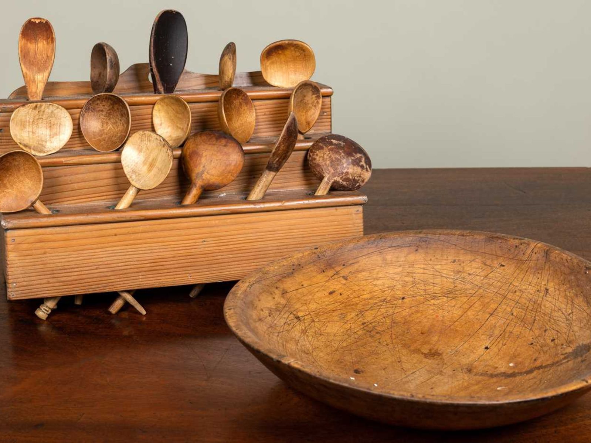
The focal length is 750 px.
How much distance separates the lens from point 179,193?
0.94 metres

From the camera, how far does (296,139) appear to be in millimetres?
930

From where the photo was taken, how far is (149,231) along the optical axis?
87cm

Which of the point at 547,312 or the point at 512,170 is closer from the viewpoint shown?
the point at 547,312

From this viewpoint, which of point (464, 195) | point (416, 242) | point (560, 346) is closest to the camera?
point (560, 346)

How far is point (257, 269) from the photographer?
0.79 meters

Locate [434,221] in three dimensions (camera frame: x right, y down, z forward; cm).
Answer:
(22, 0, 120)

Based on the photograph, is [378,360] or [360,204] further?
[360,204]

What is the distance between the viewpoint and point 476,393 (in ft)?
2.25

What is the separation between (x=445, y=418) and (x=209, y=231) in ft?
1.39

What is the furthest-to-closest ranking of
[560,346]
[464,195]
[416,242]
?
[464,195] > [416,242] > [560,346]

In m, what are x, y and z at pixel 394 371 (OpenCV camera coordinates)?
(0.10, 0.15, 0.73)

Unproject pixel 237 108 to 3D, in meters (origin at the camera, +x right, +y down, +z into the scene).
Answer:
(-0.07, -0.14, 0.95)

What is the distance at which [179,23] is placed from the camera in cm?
95

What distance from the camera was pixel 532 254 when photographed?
2.80ft

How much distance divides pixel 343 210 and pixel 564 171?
0.76m

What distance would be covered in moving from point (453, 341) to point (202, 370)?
26cm

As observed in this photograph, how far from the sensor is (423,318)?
2.70ft

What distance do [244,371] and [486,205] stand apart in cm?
69

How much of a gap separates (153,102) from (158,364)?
34 cm

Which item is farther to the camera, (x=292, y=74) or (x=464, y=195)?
(x=464, y=195)

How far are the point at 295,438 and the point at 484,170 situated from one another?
104 centimetres

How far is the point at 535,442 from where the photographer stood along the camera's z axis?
2.04 ft
